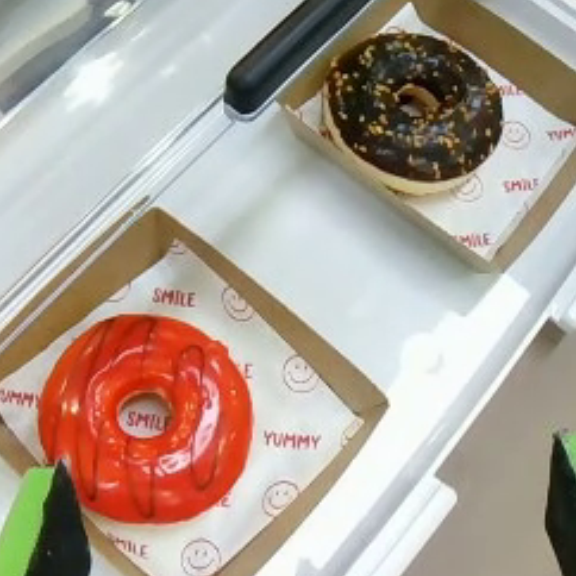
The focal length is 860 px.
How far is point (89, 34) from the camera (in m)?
0.271
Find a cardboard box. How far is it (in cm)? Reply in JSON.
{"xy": [446, 8], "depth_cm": 48.3}
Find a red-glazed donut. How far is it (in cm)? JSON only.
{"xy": [170, 477], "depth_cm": 34.2}
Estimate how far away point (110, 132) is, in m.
0.246
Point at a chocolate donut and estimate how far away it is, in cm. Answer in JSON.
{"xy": [408, 103], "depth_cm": 43.7}
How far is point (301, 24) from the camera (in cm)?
24.6
